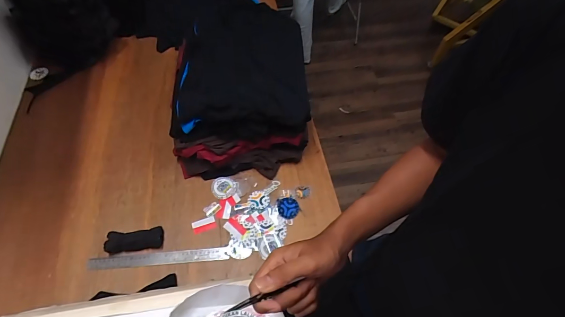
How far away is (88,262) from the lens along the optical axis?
28.47 inches

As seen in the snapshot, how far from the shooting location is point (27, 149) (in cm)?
88.0

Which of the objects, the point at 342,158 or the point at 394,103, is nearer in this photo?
the point at 342,158

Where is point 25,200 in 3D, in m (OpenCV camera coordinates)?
(-0.646, 0.105, 0.793)

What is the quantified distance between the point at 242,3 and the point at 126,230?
2.472 ft

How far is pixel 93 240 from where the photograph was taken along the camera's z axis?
764 millimetres

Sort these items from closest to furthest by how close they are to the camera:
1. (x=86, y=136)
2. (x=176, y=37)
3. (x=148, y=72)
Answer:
(x=86, y=136) → (x=148, y=72) → (x=176, y=37)

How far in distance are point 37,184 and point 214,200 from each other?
455mm

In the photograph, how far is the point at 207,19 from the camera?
102.7 cm

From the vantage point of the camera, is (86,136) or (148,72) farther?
(148,72)

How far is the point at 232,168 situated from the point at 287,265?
51.9cm

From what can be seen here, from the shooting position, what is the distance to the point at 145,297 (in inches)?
21.33

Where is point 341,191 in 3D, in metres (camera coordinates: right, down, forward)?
(0.322, 0.180, 1.712)

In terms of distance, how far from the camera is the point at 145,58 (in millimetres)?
1083

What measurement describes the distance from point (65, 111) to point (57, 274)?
1.576ft

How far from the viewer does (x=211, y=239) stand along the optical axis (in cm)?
76.9

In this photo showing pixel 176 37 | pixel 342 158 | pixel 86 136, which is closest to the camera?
pixel 86 136

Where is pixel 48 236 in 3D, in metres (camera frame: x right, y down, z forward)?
(-0.565, 0.189, 0.759)

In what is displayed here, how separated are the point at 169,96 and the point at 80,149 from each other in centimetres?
30.9

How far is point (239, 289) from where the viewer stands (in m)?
0.511

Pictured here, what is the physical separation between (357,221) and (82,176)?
2.460 feet

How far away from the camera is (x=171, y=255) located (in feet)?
2.418
